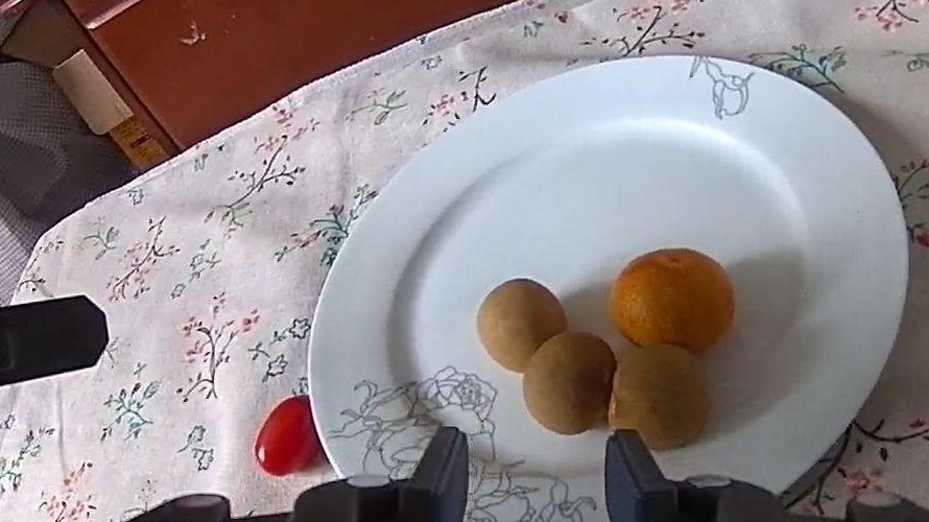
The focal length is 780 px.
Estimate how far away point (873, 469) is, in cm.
18.5
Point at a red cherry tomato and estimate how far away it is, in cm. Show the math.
Pixel: (286, 446)
Edges: (276, 406), (293, 472)
Apparent size = √((293 − 276)² + (472 − 406)²) = 68 px
Physical size ≈ 2.4 cm
Distance = focal length × physical size / apparent size = 780 × 2.4 / 68 = 27.5 cm
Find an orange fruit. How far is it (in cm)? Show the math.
Pixel: (674, 294)
Edges: (611, 290), (734, 306)
Apparent size = √((734 − 611)² + (306 − 290)²) = 124 px
Physical size ≈ 3.5 cm
Distance = focal length × physical size / apparent size = 780 × 3.5 / 124 = 22.0 cm
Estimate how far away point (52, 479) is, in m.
0.310
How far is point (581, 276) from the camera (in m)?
0.264
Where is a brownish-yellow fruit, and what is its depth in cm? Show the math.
Pixel: (570, 375)
Edges: (558, 432), (577, 332)
Apparent size = √((577 − 558)² + (432 − 332)²) = 102 px
Physical size ≈ 2.9 cm
Distance = focal length × physical size / apparent size = 780 × 2.9 / 102 = 22.2 cm
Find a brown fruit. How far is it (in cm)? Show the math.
Pixel: (518, 313)
Edges: (486, 350), (549, 290)
Apparent size = √((549 − 486)² + (350 − 290)²) = 87 px
Physical size ≈ 2.7 cm
Distance = focal length × physical size / apparent size = 780 × 2.7 / 87 = 24.2 cm
